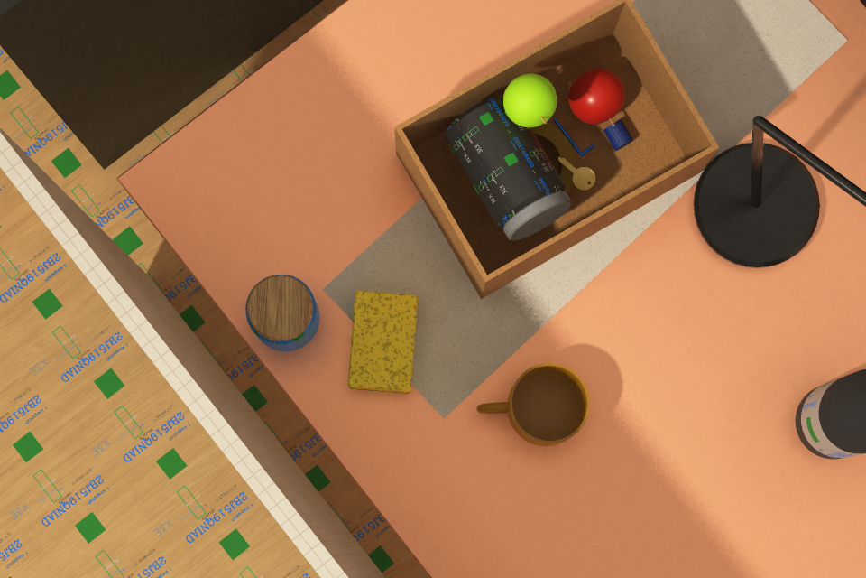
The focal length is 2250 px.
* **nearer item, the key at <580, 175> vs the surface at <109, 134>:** the key at <580, 175>
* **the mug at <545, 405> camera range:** 263 cm
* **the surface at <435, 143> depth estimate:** 266 cm
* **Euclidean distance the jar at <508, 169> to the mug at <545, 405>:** 30 cm
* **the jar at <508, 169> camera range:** 251 cm
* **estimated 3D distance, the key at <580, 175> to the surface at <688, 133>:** 13 cm
